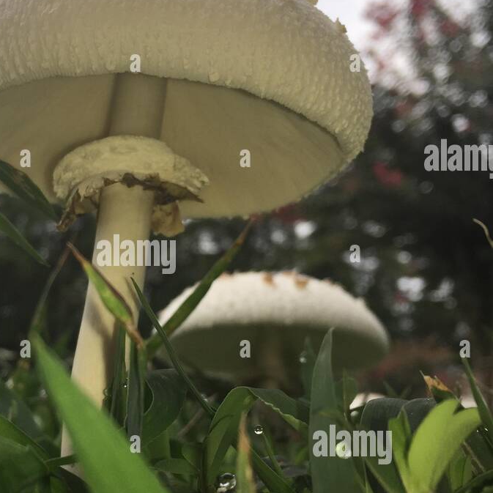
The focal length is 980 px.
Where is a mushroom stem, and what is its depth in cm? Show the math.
Pixel: (126, 225)
Edge pixels: (71, 452), (144, 76)
Span in pixels = √((144 − 71)² + (452 − 76)²) = 383 px
True span ≈ 12.1 cm
Depth = focal length × true span ÷ span in pixels = 980 × 12.1 ÷ 383 = 31.0 cm
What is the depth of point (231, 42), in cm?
25.8
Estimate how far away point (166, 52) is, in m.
0.257
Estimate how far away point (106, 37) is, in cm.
25.7
